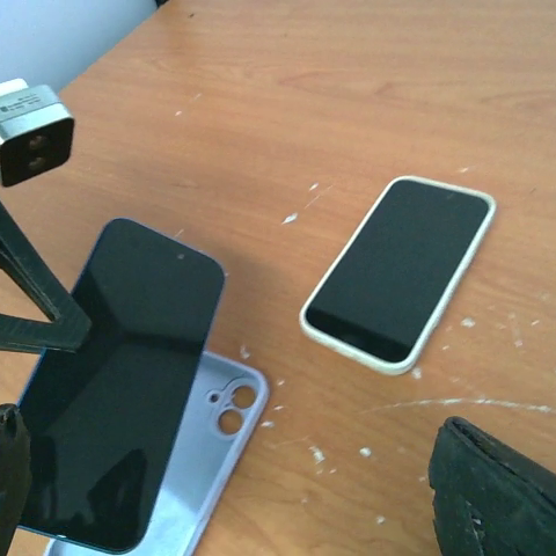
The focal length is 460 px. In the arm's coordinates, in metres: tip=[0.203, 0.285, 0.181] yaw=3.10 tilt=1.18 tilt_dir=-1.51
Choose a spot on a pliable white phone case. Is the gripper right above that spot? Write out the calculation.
Pliable white phone case: at (343, 348)
Going straight down, the gripper lands at: (321, 552)
Offset right in the picture: about 0.028 m
Offset up in the picture: about 0.104 m
Picture right, in the arm's axes = (cos(yaw), sin(yaw)) = (cos(3.10), sin(3.10)) = (-0.999, 0.042)
Picture up, in the arm's axes = (-sin(yaw), cos(yaw)) = (-0.042, -0.999)
Move = offset right * picture right + offset up * picture up = 0.028 * (-0.999, 0.042) + 0.104 * (-0.042, -0.999) = (-0.032, -0.103) m
Target = tip + move = (0.203, 0.285) + (-0.032, -0.103) = (0.171, 0.182) m
Length of the move = sqrt((-0.032)^2 + (-0.103)^2) = 0.108 m
Lined up (within 0.02 m)? 0.108 >= 0.02, so no
